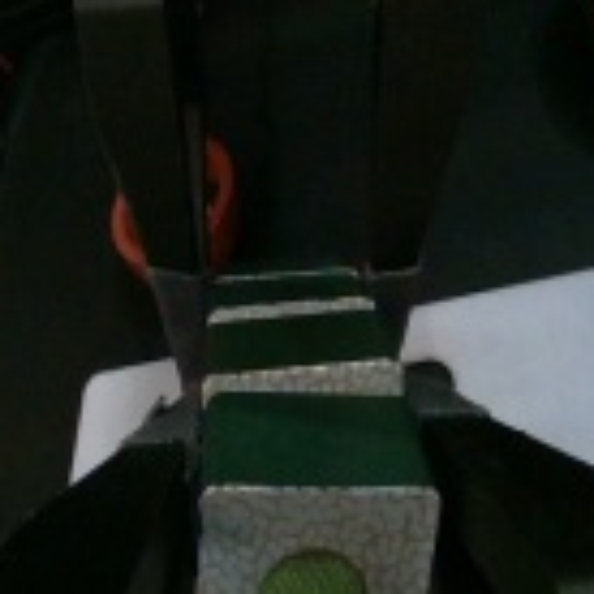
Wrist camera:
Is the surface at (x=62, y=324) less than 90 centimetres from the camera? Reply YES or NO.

YES.

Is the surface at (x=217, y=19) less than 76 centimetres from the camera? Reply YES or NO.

YES.

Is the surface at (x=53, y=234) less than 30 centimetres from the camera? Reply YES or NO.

NO.

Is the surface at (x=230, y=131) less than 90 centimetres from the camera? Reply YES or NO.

YES.

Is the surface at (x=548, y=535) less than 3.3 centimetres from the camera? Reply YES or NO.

NO.

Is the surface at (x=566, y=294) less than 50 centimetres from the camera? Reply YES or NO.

YES.

